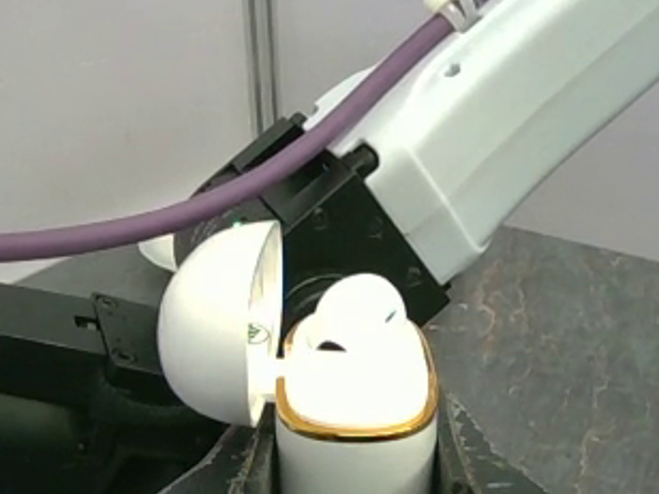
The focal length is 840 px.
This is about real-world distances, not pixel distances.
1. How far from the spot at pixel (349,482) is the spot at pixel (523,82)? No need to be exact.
Close to 174 millimetres.
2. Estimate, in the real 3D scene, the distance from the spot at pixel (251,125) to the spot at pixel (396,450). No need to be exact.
Somewhere around 1023 millimetres.
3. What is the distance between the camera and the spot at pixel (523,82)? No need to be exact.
Its depth is about 250 millimetres.
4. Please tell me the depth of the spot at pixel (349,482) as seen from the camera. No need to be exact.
Roughly 106 millimetres.
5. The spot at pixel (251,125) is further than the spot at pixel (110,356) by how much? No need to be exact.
It's 865 millimetres farther away.
